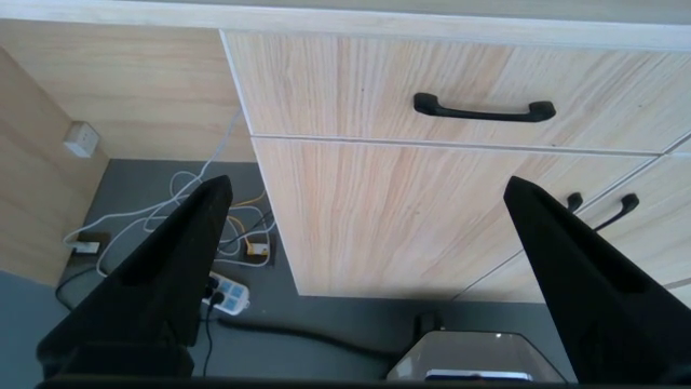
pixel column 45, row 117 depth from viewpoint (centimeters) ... 91.1
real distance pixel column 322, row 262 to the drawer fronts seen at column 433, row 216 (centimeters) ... 26.7
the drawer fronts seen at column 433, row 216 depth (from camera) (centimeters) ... 53.6
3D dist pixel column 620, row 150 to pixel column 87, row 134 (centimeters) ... 120.9
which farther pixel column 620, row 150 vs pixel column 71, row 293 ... pixel column 71, row 293
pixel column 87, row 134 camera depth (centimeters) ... 100.9
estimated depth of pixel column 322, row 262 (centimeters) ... 70.9
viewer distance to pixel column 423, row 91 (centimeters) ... 31.5
